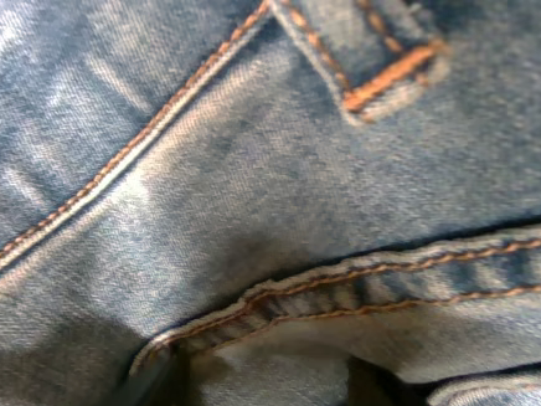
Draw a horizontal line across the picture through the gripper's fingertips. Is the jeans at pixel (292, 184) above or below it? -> above
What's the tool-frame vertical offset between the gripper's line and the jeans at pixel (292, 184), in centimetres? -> up 4.6
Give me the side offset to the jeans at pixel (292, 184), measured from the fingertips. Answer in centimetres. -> right 0.5
